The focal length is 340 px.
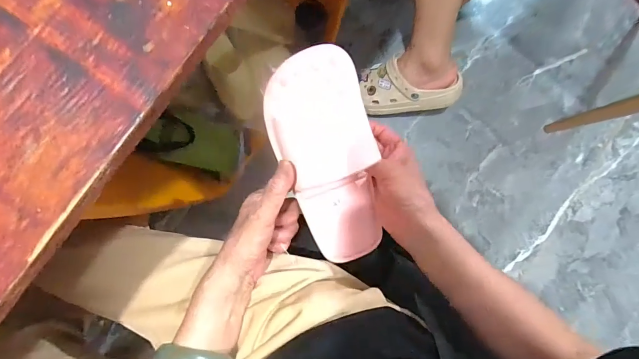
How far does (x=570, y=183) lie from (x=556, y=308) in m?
0.33

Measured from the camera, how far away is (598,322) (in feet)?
2.83

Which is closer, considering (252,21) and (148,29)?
(148,29)

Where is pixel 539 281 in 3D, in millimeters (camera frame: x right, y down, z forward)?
(566, 263, 863)

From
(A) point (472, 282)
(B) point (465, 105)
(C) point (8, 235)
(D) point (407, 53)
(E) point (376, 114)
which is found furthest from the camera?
(B) point (465, 105)

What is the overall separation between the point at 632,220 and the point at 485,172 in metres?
0.39

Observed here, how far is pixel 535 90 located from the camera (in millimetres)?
873

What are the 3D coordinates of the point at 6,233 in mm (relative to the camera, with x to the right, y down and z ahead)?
(-161, 28, 172)

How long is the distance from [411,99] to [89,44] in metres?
0.65

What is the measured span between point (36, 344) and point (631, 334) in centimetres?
127.1

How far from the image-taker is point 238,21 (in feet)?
2.59

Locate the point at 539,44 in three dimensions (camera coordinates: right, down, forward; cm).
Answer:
(60.2, -36.8, 91.8)

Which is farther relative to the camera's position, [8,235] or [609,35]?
[609,35]

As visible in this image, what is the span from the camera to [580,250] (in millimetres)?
862

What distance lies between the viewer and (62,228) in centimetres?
17.6

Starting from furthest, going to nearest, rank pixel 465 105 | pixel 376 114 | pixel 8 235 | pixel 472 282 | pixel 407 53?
pixel 465 105 → pixel 376 114 → pixel 407 53 → pixel 472 282 → pixel 8 235

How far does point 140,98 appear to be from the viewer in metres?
0.18

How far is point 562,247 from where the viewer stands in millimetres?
862

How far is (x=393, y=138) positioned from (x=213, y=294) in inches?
9.36

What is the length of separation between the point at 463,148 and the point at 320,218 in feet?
2.05

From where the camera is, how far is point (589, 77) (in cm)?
89.8

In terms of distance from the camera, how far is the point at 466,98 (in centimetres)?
86.5
